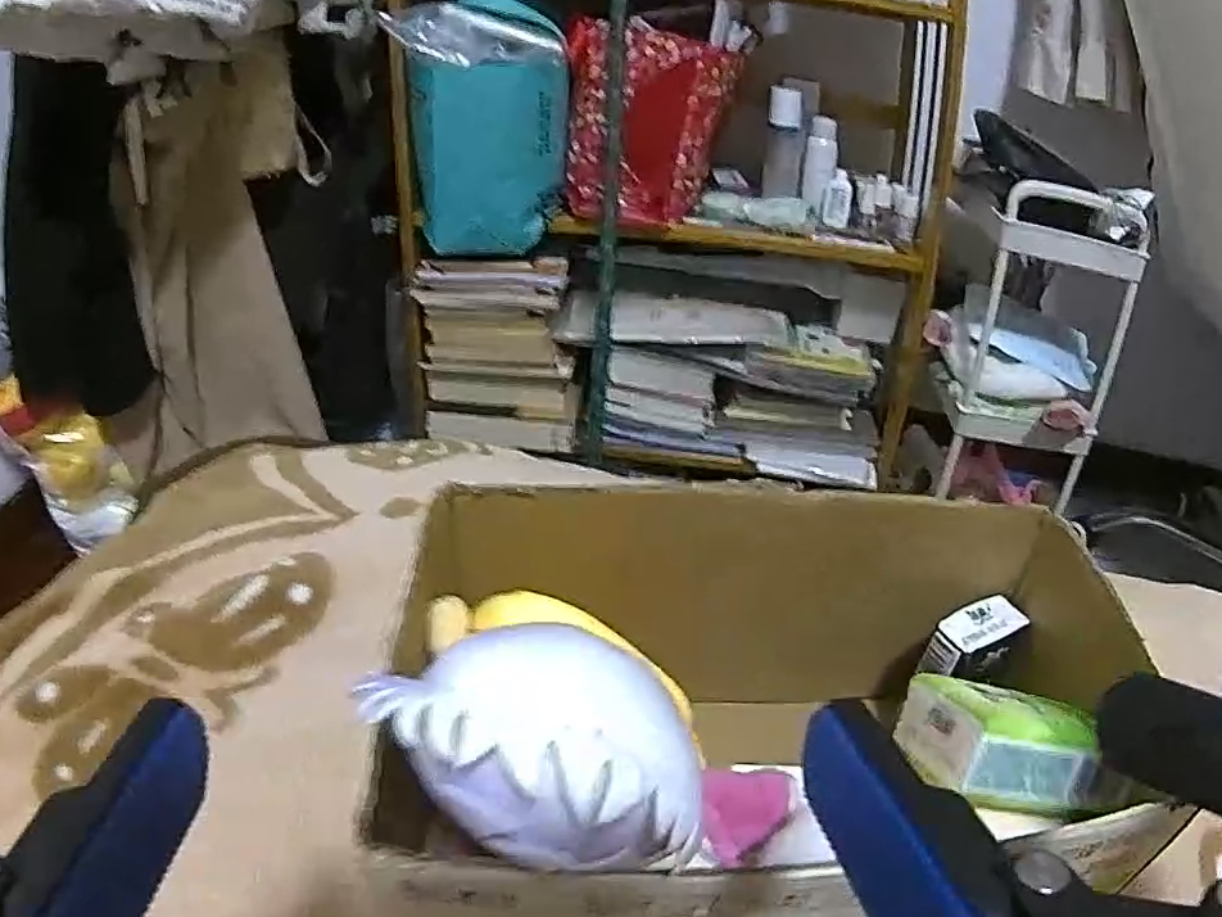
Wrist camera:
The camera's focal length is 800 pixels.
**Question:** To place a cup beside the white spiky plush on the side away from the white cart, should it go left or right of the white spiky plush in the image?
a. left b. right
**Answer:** a.

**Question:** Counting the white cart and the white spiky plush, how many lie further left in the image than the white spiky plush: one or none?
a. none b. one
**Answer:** a.

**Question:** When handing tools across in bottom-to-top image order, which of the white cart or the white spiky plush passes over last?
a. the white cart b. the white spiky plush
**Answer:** a.

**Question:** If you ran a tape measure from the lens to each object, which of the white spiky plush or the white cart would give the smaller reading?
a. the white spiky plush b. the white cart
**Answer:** a.

